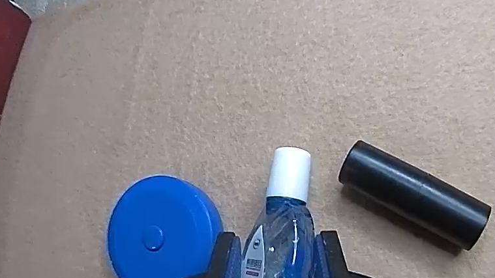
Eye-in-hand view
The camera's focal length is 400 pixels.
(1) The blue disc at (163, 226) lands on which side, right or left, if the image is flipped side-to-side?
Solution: right
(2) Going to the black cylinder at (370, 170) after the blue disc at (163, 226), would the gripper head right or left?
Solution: right
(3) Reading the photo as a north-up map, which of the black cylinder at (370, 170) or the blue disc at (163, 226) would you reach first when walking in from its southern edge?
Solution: the blue disc
